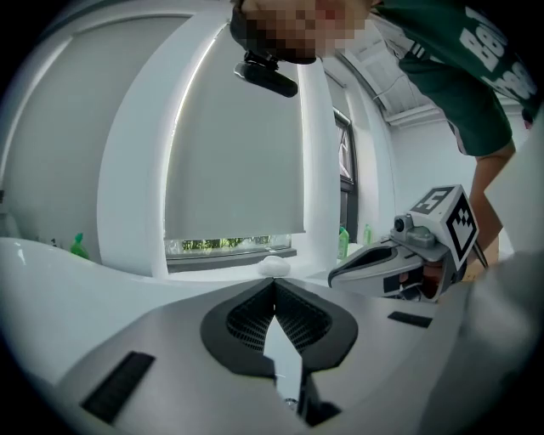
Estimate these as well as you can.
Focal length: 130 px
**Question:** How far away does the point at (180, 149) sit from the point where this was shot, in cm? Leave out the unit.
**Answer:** 44.7

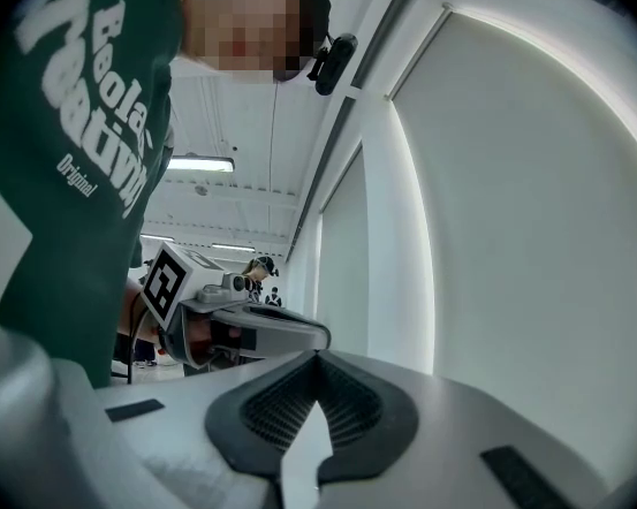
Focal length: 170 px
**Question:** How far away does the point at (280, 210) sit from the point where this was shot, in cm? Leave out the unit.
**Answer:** 281.7

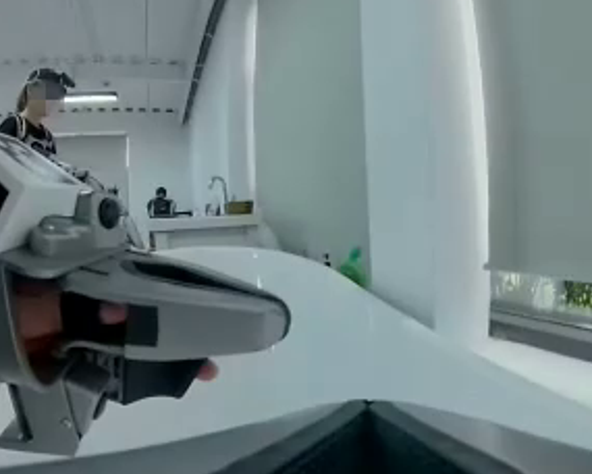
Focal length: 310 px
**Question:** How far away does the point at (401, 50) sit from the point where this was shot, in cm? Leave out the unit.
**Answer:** 55.8

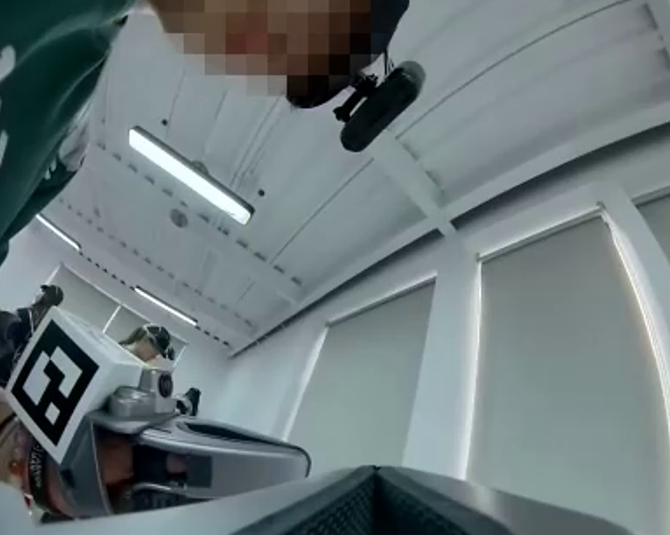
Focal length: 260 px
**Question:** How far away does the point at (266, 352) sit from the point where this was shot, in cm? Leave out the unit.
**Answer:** 308.4

